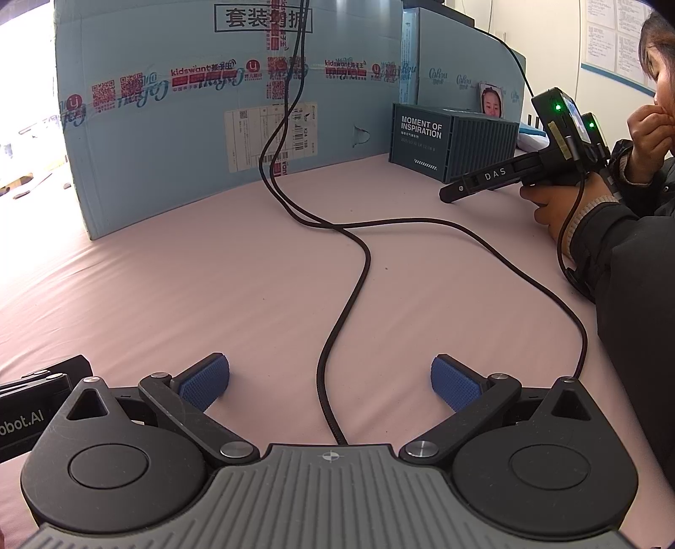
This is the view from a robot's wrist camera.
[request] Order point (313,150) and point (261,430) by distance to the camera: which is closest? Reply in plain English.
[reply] Closer: point (261,430)
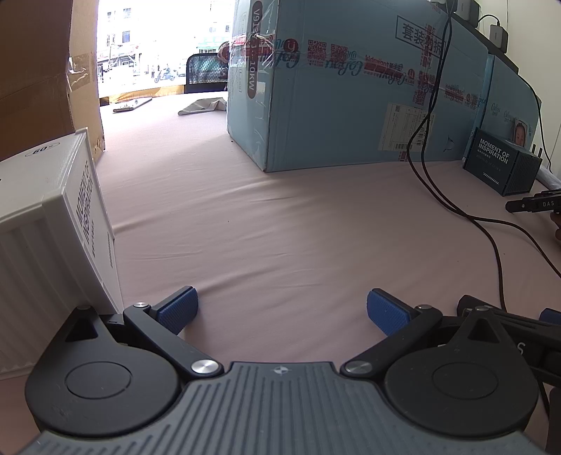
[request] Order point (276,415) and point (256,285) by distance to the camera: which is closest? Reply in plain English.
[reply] Closer: point (276,415)
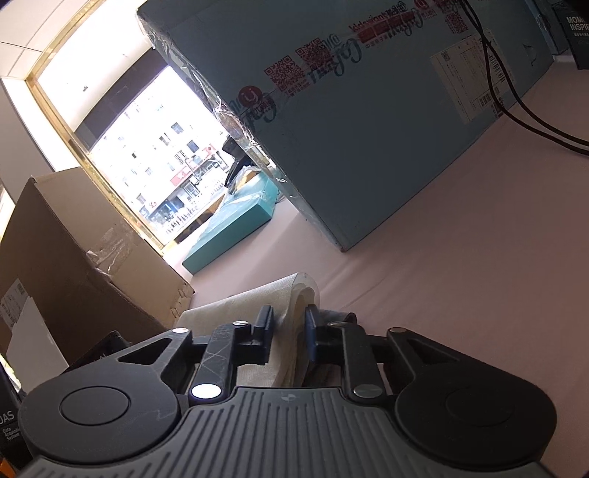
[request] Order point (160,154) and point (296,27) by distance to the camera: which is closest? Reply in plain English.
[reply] Closer: point (296,27)
